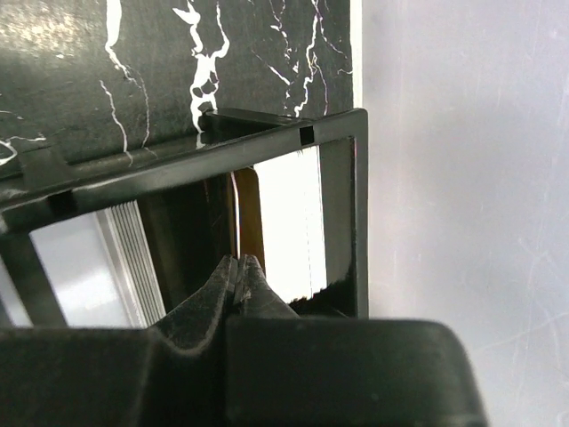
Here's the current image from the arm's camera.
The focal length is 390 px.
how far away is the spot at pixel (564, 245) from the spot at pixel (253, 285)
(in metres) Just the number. 0.207
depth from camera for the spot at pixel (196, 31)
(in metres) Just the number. 0.190
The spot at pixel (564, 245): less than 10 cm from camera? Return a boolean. false
